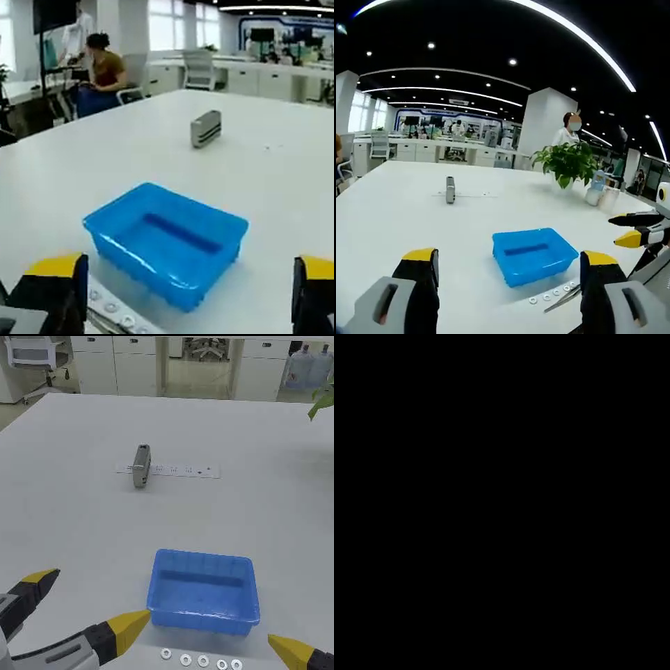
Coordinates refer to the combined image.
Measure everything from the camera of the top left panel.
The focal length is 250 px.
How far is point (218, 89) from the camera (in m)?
3.115
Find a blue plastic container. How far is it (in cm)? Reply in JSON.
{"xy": [164, 240], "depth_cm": 31.0}
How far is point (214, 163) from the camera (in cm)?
52.9
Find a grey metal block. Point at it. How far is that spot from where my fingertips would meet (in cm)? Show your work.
Where the fingertips would meet: at (196, 249), depth ~ 12.5 cm
Grey metal block: at (205, 128), depth ~ 60.5 cm
Ahead = object depth - fingertip depth = 60.5 - 12.5 = 48.0 cm
Right of the fingertips ~ 3.8 cm
Down from the fingertips ~ -8.1 cm
Straight-line distance = sqrt(ahead**2 + right**2 + down**2) = sqrt(48.0**2 + 3.8**2 + (-8.1)**2) = 48.8 cm
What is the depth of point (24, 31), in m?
3.172
